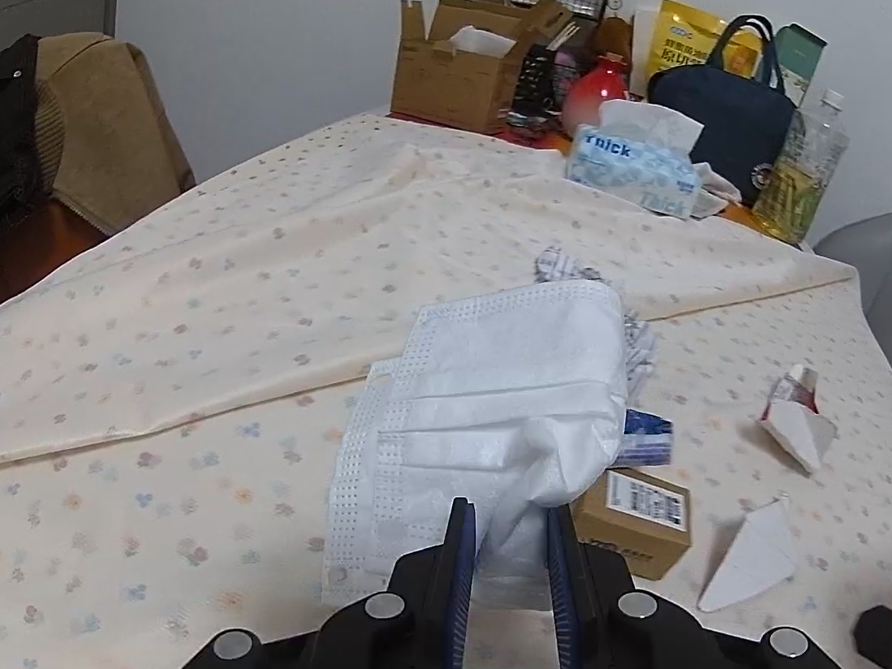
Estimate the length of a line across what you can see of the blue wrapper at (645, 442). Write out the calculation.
Real size ~ 2.1 cm
Edges: (639, 467), (653, 415)
Apparent size = sqrt((653 - 639)**2 + (467 - 415)**2) = 54 px
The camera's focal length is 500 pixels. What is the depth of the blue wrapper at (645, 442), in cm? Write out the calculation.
Depth = focal length * real size / apparent size = 500 * 2.1 / 54 = 19.4 cm
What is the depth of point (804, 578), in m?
0.198
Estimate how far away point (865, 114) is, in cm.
74.6
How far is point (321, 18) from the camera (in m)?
0.862
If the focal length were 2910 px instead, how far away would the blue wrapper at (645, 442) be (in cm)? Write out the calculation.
Depth = focal length * real size / apparent size = 2910 * 2.1 / 54 = 113.2 cm
